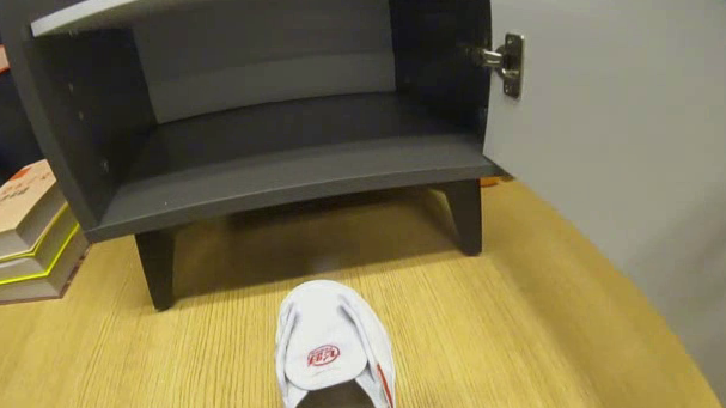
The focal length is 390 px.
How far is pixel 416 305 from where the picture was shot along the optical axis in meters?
0.319

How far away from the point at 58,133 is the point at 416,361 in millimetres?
320

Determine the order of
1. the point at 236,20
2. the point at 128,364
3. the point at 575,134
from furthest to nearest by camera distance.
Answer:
the point at 236,20 → the point at 128,364 → the point at 575,134

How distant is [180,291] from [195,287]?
0.056ft

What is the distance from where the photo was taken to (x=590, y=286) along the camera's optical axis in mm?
339

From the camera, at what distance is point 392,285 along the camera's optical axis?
1.123 ft

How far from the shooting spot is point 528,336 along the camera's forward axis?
0.283m

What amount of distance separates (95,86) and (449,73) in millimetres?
333

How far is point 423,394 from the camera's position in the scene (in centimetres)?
23.9

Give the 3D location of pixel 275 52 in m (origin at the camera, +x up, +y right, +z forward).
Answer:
(0.238, -0.101, 0.478)

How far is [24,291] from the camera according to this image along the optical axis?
0.329 metres

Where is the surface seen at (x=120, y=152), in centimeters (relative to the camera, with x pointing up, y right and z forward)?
(6.9, -21.8, 31.6)

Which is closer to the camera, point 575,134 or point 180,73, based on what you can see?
point 575,134

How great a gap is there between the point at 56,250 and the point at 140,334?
0.591 ft

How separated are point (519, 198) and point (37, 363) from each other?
1.947 ft

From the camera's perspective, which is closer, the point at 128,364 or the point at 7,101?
the point at 128,364

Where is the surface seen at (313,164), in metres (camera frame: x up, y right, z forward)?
(0.037, -0.037, 0.309)

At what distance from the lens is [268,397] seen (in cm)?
23.7

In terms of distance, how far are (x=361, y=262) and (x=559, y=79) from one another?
0.847ft

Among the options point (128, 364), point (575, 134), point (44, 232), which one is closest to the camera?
point (575, 134)

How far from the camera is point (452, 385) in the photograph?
0.244 meters

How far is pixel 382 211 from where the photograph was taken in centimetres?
45.3

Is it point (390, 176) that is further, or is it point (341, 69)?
point (341, 69)
